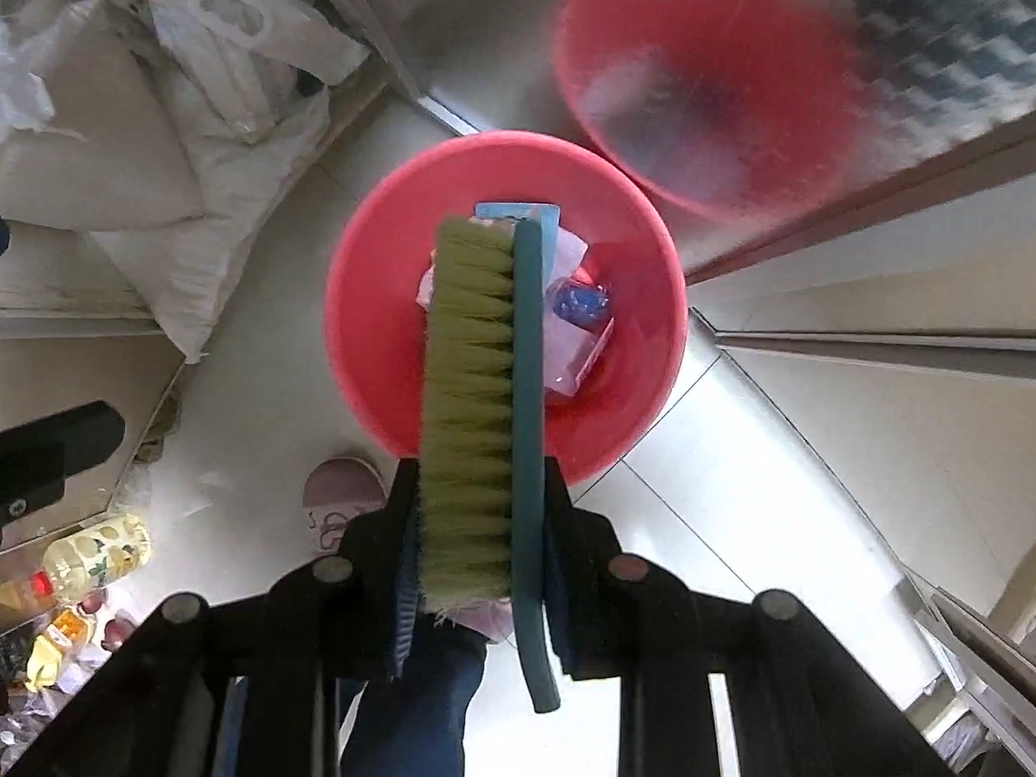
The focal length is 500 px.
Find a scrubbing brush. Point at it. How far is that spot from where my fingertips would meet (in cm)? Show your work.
Where the fingertips would meet: pixel (480, 480), depth ≈ 12.9 cm
Scrubbing brush: pixel (481, 423), depth ≈ 10.3 cm
Ahead = object depth - fingertip depth = 10.3 - 12.9 = -2.6 cm
Right of the fingertips ≈ 0.0 cm
Down from the fingertips ≈ -2.0 cm
Total distance = √(ahead² + right² + down²) = √((-2.6)² + 0.0² + (-2.0)²) = 3.3 cm
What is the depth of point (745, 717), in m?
0.050
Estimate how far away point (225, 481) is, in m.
0.505
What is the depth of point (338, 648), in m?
0.062
